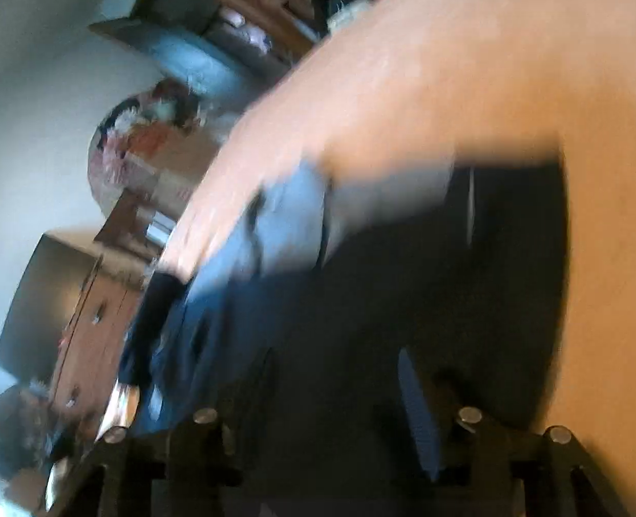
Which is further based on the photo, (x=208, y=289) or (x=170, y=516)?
(x=208, y=289)

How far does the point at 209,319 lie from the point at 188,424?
0.855ft

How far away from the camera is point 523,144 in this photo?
138 millimetres

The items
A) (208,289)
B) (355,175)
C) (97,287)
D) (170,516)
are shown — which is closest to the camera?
(170,516)

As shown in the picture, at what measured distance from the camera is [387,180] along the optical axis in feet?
0.712

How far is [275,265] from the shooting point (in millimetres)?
277

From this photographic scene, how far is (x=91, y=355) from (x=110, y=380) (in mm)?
152

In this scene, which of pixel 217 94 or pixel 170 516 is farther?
pixel 217 94

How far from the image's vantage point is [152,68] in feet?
6.508

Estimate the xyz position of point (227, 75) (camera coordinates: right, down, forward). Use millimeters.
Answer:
(-786, -1558, 2242)

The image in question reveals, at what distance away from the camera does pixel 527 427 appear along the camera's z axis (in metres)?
0.080

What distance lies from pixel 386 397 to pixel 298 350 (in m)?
0.073

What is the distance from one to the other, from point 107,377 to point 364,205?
1.506 meters

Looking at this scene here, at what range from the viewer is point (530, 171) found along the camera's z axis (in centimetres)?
12.9

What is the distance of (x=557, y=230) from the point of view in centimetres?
10.6

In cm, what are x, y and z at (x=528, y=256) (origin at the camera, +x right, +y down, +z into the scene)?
(9.3, -0.2, 11.5)

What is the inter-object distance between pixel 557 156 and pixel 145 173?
6.507 feet

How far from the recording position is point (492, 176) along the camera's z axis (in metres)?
0.147

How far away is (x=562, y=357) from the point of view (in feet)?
0.273

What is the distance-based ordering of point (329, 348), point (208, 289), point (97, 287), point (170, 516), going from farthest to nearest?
1. point (97, 287)
2. point (208, 289)
3. point (329, 348)
4. point (170, 516)

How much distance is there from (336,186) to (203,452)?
236mm

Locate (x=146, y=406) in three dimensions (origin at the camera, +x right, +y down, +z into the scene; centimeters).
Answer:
(-24.4, 20.0, 35.2)

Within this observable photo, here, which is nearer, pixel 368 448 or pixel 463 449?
pixel 463 449
